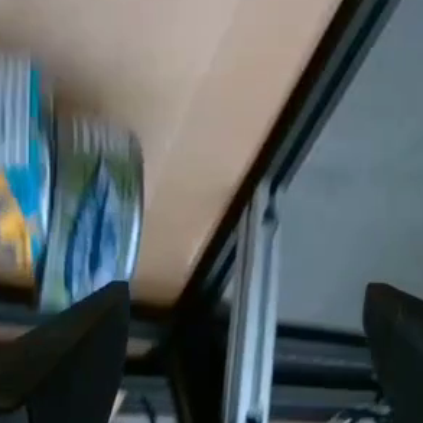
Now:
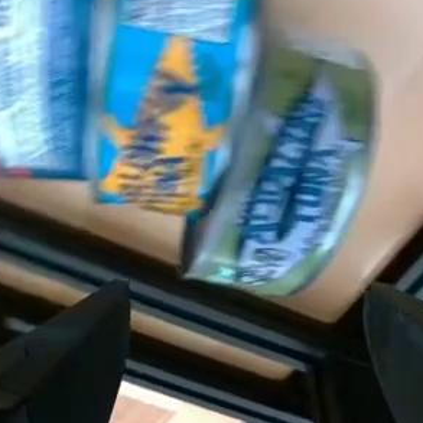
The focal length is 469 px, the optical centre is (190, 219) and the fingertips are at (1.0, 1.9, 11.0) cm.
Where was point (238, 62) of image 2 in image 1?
[39, 177]
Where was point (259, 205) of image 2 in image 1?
[74, 256]
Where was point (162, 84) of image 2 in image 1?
out of view
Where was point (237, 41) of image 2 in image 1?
[37, 161]
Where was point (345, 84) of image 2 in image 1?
[119, 166]
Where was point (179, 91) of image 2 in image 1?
[3, 201]
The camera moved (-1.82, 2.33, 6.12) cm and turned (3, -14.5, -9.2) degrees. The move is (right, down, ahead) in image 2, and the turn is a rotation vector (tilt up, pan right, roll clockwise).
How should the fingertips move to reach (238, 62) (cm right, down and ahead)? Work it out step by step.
Match in image 1: (39, 177)
Lens distortion: small
Corrected for the turn = (39, 177) rotated by (-3, 14.5, 9.2) degrees = (169, 190)
Parallax in y = 190 - 62 = 128 px
Pixels from centre = 190 - 219 = -29 px
Depth = (focal length * move down - pixels from centre * move ahead) / parallax = (469 * 2.33 - (-29) * 6.12) / 128 = (1092.77 - (-177.48)) / 128 = 1270.25 / 128 = 9.9 cm
Right of the camera = (x - centre x) * depth / focal length = (238 - 190) * 9.9 / 469 = 1.0 cm
Down from the camera = (y - centre y) * depth / focal length = (62 - 219) * 9.9 / 469 = -3.3 cm
Offset = (right, down, depth) - fingertips = (1.0, -3.3, 9.9) - (1.0, 1.9, 11.0) = (0.0, -5.2, -1.1) cm
Between the fingers? no
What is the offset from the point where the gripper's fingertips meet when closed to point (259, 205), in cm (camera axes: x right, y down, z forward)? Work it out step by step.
Match in image 1: (74, 256)
Lens distortion: small
Corrected for the turn = (74, 256) rotated by (-3, 14.5, 9.2) degrees = (188, 270)
Parallax in x = 188 - 259 = -71 px
Pixels from centre = 188 - 190 = -2 px
Depth = (focal length * move right - pixels from centre * move ahead) / parallax = (469 * (-1.82) - (-2) * 6.12) / (-71) = (-853.58 - (-12.24)) / (-71) = -841.34 / (-71) = 11.8 cm
Right of the camera = (x - centre x) * depth / focal length = (259 - 190) * 11.8 / 469 = 1.7 cm
Down from the camera = (y - centre y) * depth / focal length = (205 - 219) * 11.8 / 469 = -0.4 cm
Offset = (right, down, depth) - fingertips = (1.7, -0.4, 11.8) - (1.0, 1.9, 11.0) = (0.7, -2.3, 0.8) cm
Between the fingers? no
